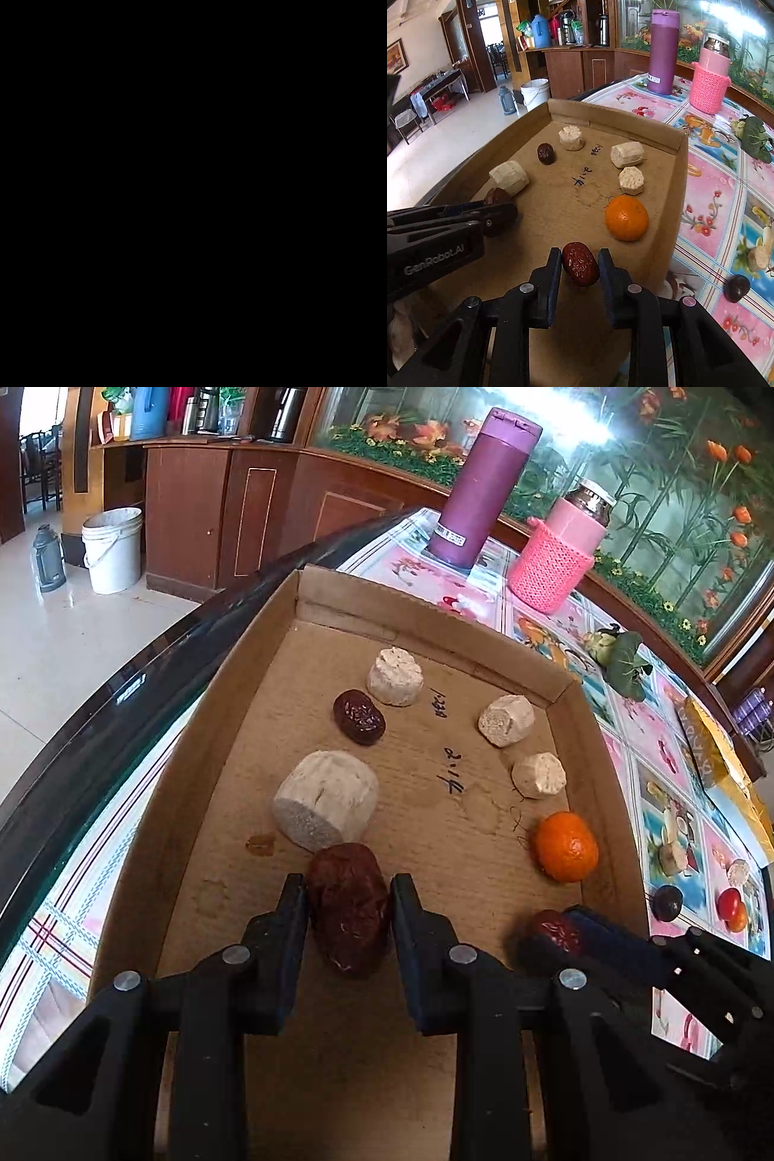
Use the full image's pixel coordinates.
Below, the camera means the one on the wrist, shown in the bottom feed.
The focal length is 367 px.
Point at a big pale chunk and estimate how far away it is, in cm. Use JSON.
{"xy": [327, 800], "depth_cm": 11.8}
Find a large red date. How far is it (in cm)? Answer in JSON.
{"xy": [350, 910], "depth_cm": 10.5}
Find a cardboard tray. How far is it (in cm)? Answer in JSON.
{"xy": [554, 673], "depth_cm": 21.8}
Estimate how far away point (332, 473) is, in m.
0.92
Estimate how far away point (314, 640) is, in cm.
20.9
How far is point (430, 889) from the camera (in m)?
0.14
